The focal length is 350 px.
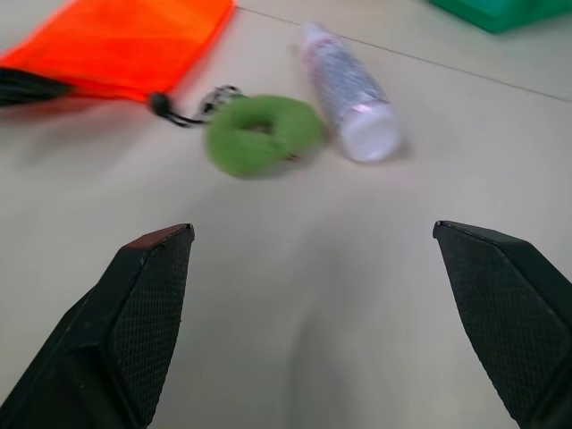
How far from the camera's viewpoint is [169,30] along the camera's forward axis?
312 millimetres

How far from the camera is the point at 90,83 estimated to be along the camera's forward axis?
0.827 feet

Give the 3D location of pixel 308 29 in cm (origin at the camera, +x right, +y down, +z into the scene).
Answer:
(2.0, -14.3, 27.2)

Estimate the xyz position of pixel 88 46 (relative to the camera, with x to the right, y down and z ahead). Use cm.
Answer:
(-15.8, -13.5, 28.3)

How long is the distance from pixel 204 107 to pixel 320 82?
80mm

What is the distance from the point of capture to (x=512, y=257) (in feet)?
0.227

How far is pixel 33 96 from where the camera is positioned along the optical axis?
0.677 ft

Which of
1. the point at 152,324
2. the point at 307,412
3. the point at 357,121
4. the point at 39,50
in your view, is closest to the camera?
the point at 152,324

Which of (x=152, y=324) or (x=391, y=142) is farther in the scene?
(x=391, y=142)

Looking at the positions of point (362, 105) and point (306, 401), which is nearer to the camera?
point (306, 401)

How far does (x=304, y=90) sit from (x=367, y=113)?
8.9 centimetres

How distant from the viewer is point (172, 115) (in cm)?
24.7

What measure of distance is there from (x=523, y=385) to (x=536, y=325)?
13 mm

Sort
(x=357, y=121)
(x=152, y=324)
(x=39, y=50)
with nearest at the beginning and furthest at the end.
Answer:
(x=152, y=324)
(x=357, y=121)
(x=39, y=50)

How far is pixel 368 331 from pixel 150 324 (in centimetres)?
10.1

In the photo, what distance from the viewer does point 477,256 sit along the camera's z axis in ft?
0.259

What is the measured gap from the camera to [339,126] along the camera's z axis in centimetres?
20.6

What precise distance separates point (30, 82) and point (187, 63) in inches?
4.64

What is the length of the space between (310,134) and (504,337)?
0.164m

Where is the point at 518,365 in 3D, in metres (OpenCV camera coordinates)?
(0.044, 0.028, 0.066)

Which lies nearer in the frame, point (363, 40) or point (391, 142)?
point (391, 142)

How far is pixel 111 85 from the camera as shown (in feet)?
0.830

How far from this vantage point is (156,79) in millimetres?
265
